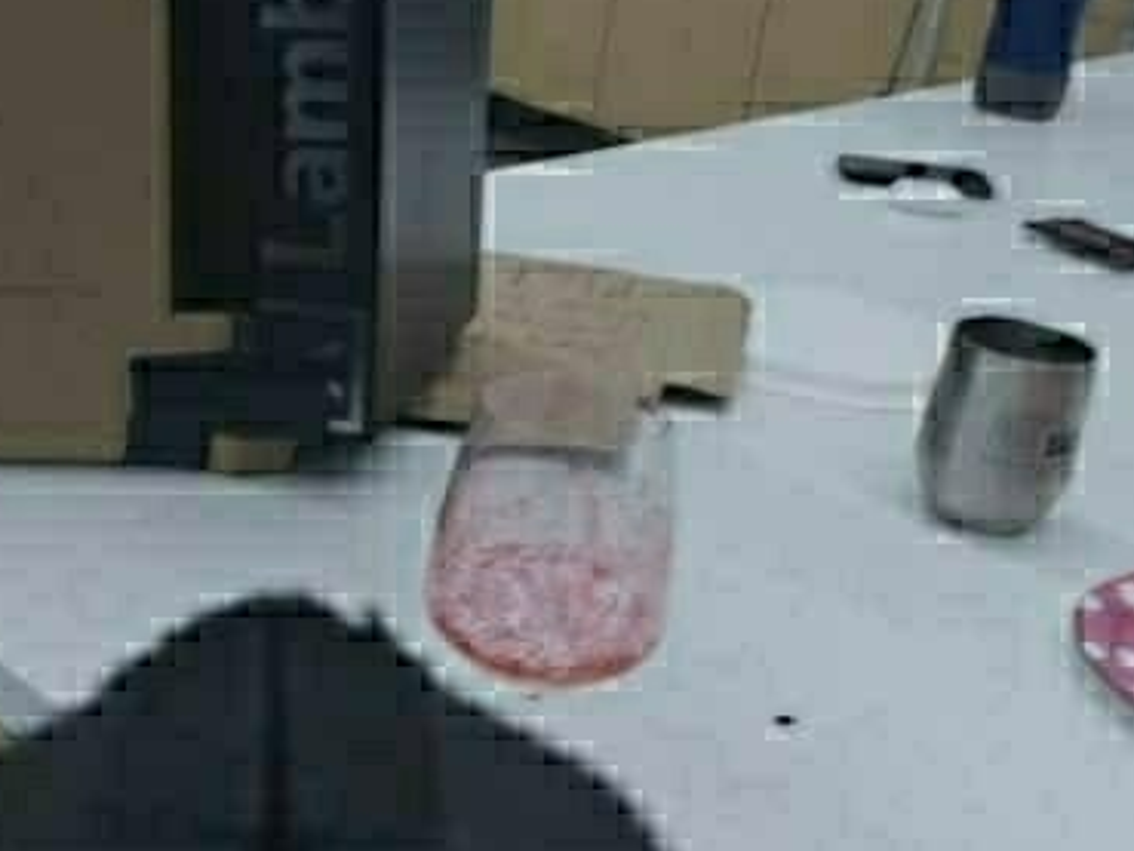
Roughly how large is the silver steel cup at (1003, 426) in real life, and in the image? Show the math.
Physical size ≈ 11.7 cm
Edges: (980, 531), (1026, 324)
Apparent size = √((1026 − 980)² + (531 − 324)²) = 212 px
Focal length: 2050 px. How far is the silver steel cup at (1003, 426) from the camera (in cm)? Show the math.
Depth = focal length × physical size ÷ apparent size = 2050 × 11.7 ÷ 212 = 113.1 cm
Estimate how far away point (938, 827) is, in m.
0.835
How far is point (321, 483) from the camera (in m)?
1.079
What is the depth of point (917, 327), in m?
1.393
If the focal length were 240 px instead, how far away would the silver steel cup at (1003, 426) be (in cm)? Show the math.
Depth = focal length × physical size ÷ apparent size = 240 × 11.7 ÷ 212 = 13.2 cm
